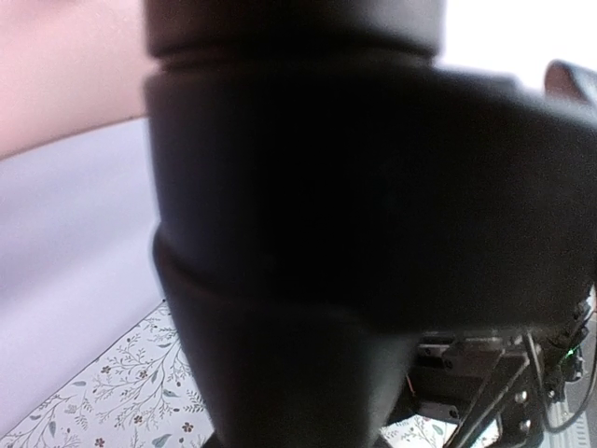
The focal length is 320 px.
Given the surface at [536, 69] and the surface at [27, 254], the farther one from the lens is the surface at [536, 69].
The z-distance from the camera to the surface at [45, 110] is 332 millimetres.
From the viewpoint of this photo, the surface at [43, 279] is 373 millimetres away.
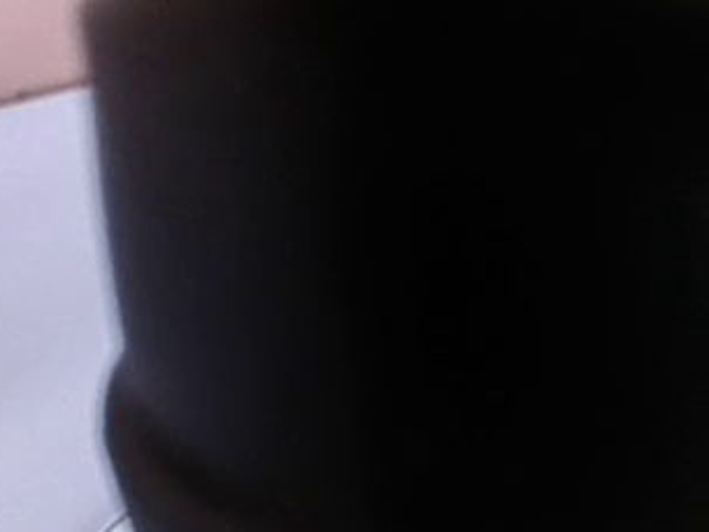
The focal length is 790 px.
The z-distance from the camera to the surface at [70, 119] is 610 millimetres.
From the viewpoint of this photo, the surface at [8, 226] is 563 millimetres away.
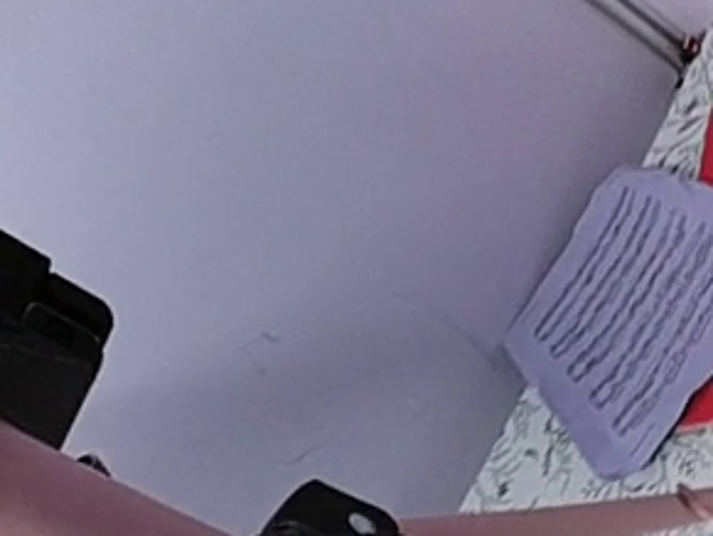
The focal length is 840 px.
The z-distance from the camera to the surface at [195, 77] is 698 millimetres.
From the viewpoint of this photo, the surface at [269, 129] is 714 millimetres away.
